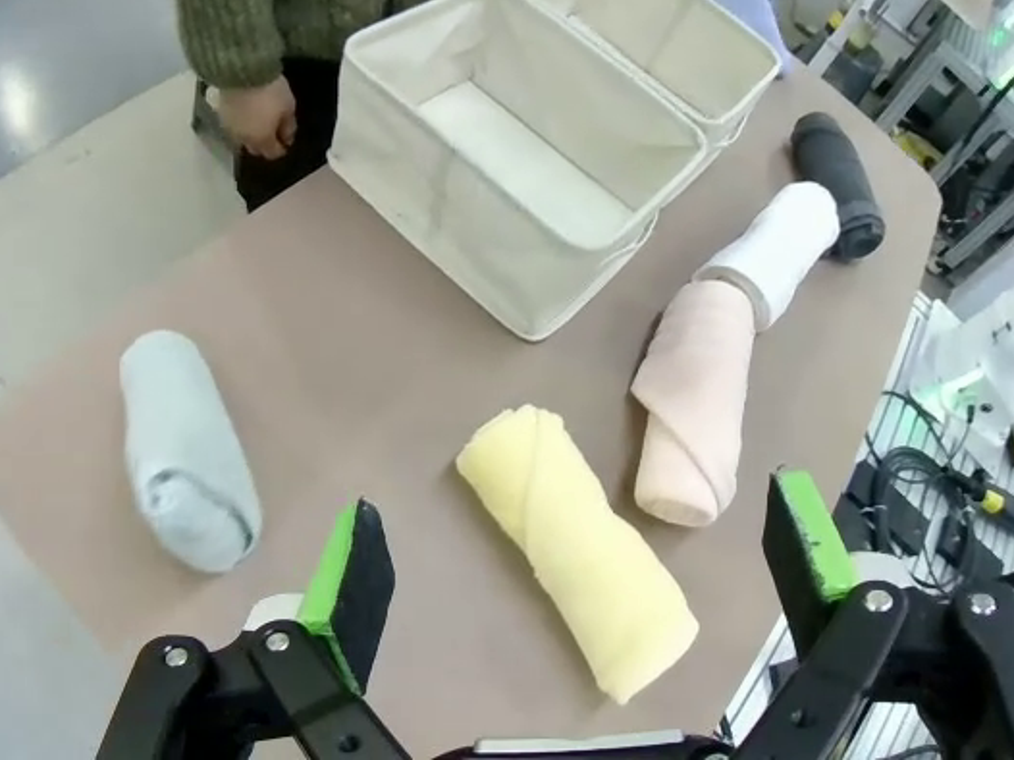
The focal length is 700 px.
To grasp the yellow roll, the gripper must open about 0.072 meters.
